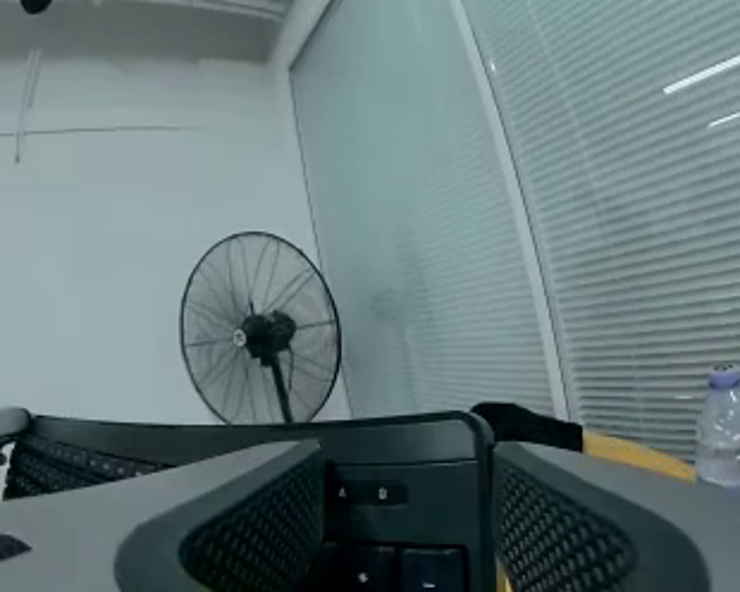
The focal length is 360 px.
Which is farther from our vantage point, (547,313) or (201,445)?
(547,313)

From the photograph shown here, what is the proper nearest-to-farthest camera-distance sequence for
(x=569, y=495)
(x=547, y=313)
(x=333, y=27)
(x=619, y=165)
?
1. (x=569, y=495)
2. (x=619, y=165)
3. (x=547, y=313)
4. (x=333, y=27)

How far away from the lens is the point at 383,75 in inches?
40.00

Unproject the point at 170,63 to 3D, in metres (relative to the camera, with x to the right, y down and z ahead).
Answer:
(-1.020, -1.109, 1.488)

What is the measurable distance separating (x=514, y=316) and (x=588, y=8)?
0.668 m

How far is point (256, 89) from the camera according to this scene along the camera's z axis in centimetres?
168.0

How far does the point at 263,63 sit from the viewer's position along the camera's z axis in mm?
1718

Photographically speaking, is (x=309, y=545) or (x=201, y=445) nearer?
(x=309, y=545)

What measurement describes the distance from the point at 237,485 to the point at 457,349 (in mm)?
931

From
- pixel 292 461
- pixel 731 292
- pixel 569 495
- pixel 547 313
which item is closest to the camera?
pixel 569 495

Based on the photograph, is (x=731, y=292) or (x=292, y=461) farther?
(x=731, y=292)

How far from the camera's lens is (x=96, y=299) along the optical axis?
4.166 ft

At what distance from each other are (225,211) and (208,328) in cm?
53.8

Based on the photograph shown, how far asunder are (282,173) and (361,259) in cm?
67.7

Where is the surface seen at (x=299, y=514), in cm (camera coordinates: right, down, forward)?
(-2.2, 6.5, 10.1)

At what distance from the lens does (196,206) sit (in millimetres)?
1486

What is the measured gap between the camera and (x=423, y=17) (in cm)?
82.7

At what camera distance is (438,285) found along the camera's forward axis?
0.983 m

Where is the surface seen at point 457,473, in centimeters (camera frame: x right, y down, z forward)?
(2.5, 5.4, 10.3)

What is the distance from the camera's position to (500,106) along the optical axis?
0.699 metres

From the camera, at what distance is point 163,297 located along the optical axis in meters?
1.385

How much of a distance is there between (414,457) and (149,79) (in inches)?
78.99

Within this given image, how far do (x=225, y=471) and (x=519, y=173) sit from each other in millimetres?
769
